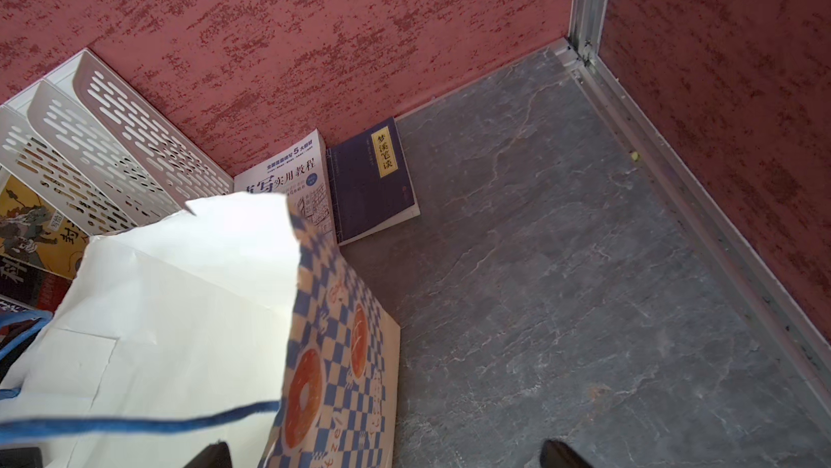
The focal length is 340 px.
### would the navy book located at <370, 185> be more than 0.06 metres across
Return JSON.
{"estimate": true}

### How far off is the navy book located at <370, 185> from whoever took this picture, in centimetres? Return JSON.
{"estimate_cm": 52.3}

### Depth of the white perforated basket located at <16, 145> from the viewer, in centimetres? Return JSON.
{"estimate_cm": 46.7}

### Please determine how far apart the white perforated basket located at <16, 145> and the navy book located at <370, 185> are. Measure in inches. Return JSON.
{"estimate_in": 19.3}

